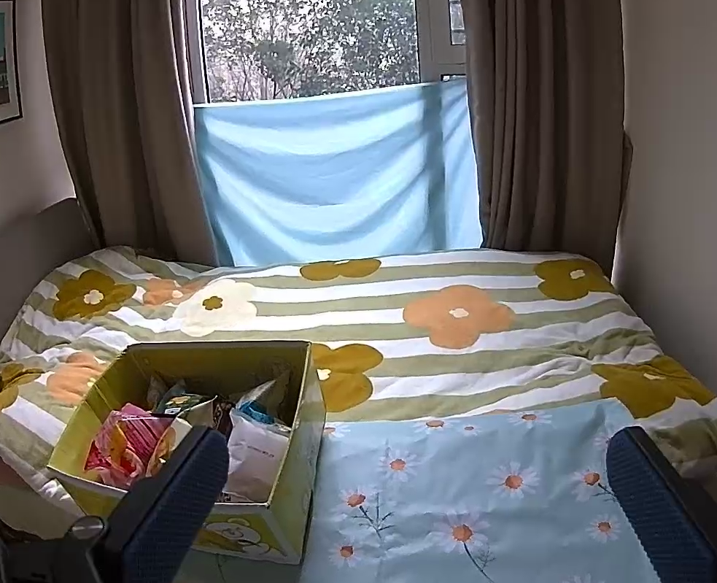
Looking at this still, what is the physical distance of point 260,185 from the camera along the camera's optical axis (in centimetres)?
172.2

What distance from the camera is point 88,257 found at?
150.3cm

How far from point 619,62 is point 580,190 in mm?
485

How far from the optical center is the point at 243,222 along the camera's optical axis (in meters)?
1.80

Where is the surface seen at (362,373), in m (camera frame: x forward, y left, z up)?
(1.006, -0.008, -0.186)

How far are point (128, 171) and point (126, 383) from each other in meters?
1.30

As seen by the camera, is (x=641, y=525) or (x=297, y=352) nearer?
(x=641, y=525)

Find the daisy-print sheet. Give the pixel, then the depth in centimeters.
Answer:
(451,506), 46.1 centimeters

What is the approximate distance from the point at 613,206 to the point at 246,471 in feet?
4.73

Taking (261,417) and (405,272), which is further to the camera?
(405,272)

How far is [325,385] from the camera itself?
989 millimetres

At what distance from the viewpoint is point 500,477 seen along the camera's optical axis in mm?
486

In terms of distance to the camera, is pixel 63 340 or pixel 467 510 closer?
pixel 467 510

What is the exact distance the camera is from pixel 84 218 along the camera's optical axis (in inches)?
62.19

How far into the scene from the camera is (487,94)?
1.33m

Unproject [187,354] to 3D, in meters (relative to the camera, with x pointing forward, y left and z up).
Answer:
(0.603, 0.245, -0.088)

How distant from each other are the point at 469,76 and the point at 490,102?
0.366 feet

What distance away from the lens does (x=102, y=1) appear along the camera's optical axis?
47.82 inches
